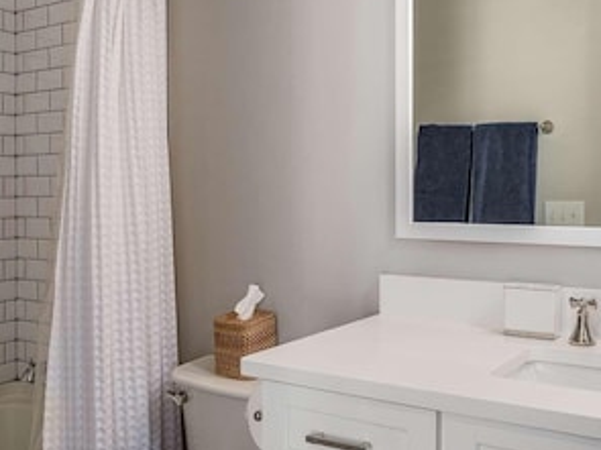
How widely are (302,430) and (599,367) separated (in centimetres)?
59

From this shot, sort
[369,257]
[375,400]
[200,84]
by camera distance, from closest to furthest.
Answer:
[375,400], [369,257], [200,84]

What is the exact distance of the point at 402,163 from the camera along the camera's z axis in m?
1.69

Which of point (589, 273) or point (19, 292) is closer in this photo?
point (589, 273)

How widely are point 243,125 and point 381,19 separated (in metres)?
0.53

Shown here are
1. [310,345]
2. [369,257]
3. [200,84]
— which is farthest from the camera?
[200,84]

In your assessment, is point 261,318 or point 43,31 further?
point 43,31

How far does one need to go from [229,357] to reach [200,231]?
0.45 metres

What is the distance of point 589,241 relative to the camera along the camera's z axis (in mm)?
1405

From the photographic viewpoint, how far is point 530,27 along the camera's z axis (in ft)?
4.91

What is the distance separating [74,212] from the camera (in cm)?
191

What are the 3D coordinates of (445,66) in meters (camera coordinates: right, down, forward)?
(0.36, -0.40, 1.63)

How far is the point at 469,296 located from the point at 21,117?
1.94m

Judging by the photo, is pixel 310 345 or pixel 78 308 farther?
pixel 78 308

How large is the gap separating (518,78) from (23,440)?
2.16 meters

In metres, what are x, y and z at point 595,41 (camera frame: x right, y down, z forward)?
(0.66, -0.41, 1.41)

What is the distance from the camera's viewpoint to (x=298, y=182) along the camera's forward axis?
6.22 ft

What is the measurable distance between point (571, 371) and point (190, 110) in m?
1.38

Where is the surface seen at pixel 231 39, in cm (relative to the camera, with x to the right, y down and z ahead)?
(-20, -55, 202)

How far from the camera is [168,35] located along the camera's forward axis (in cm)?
218

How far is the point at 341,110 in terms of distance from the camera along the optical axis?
180 centimetres

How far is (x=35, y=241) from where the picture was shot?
268 centimetres

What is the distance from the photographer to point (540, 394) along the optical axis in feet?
3.29
